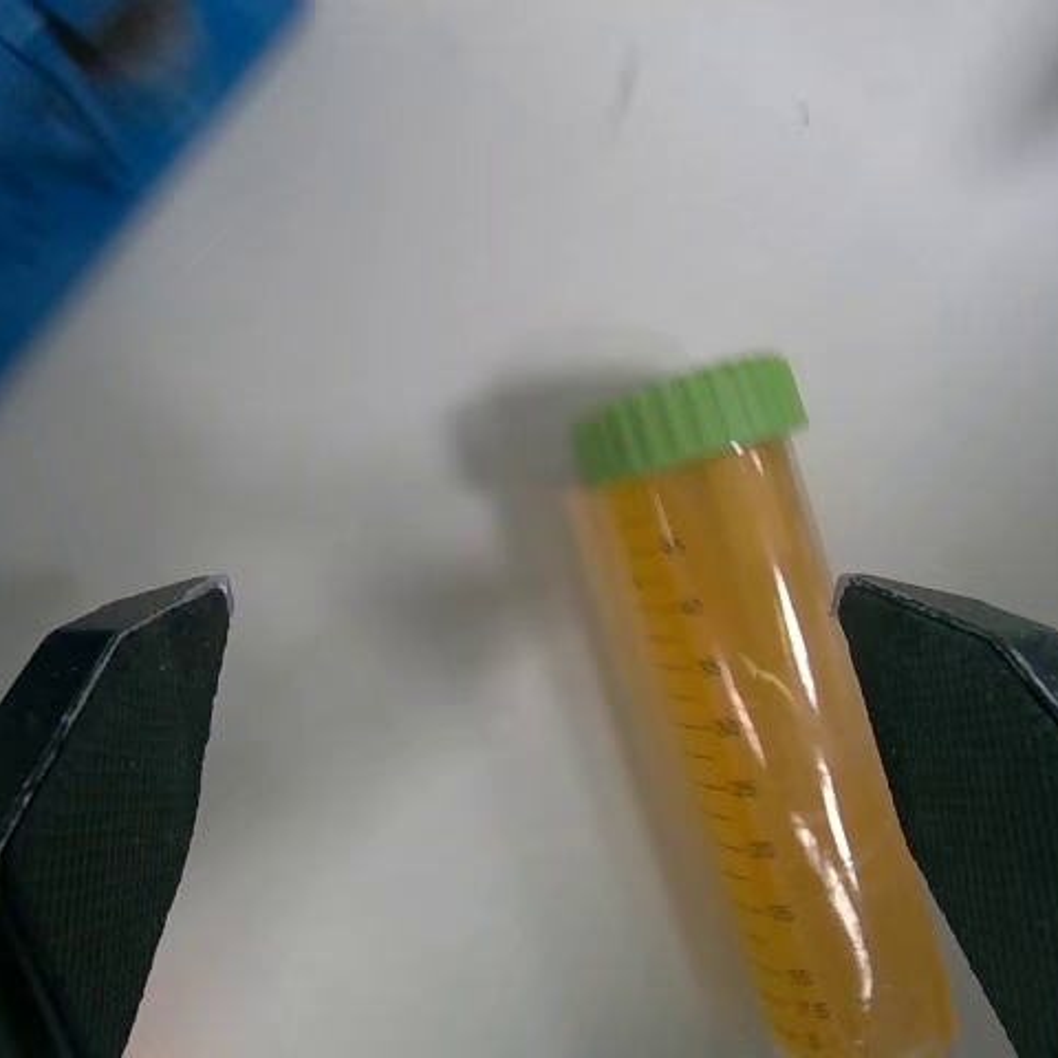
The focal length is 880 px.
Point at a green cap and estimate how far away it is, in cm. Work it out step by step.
Pixel: (732, 406)
Edge pixels: (576, 452), (796, 386)
Apparent span = √((796 − 576)² + (452 − 386)²) = 230 px
Real span ≈ 3.3 cm
Distance from the camera = focal length × real span ÷ apparent span = 880 × 3.3 ÷ 230 = 12.6 cm
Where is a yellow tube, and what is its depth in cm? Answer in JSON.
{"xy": [708, 541], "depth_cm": 12.4}
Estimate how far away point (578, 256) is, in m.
0.143
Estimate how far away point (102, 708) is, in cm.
7.0
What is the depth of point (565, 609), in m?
0.141
